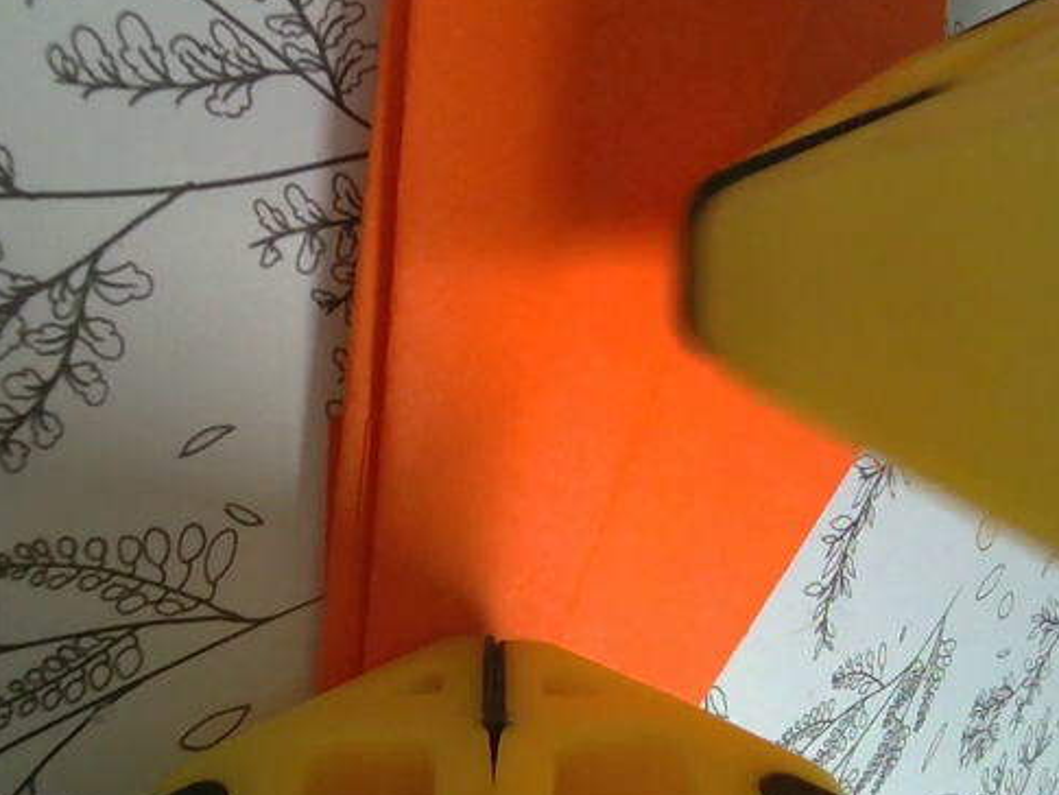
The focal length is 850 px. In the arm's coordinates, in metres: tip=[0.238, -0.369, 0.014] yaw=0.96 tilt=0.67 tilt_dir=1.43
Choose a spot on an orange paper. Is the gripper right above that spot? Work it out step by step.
Orange paper: at (614, 20)
Where the gripper would land: (479, 675)
Error right in the picture ≈ 0.017 m
Error up in the picture ≈ 0.072 m
Picture right, in the arm's axes = (cos(yaw), sin(yaw)) = (cos(0.96), sin(0.96)) = (0.574, 0.819)
Picture up, in the arm's axes = (-sin(yaw), cos(yaw)) = (-0.819, 0.574)
Move = error right · picture right + error up · picture up = 0.017 · (0.574, 0.819) + 0.072 · (-0.819, 0.574) = (-0.049, 0.055) m
Goal = tip + move = (0.238, -0.369) + (-0.049, 0.055) = (0.189, -0.314) m
Distance to move = √((-0.049)² + 0.055²) = 0.074 m
Lined up (within 0.02 m)? 0.074 ≥ 0.02, so no
